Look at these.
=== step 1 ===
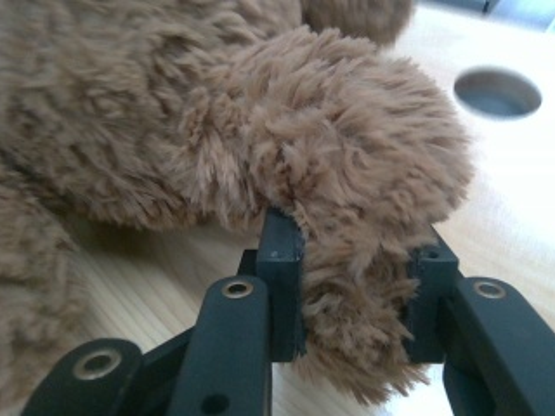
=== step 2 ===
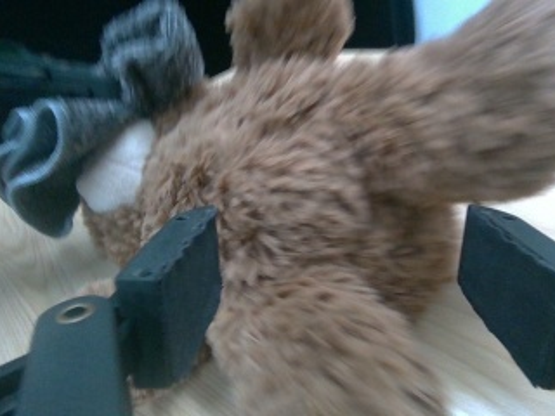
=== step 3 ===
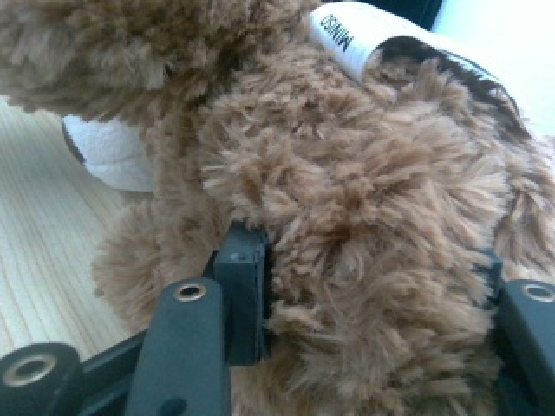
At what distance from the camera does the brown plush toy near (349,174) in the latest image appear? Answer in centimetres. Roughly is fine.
8

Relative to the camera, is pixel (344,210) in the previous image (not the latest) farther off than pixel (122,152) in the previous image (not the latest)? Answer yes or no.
no

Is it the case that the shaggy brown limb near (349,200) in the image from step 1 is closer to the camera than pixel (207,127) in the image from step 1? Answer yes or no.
yes

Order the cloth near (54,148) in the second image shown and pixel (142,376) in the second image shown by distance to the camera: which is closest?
pixel (142,376) in the second image shown

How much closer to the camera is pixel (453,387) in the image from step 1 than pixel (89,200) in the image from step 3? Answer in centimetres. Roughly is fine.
14

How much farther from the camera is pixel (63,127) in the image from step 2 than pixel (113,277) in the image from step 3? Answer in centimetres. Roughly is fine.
7

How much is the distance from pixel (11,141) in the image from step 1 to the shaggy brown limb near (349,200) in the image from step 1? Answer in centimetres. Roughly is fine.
12

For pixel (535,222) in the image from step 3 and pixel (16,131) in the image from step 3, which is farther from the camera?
pixel (16,131) in the image from step 3

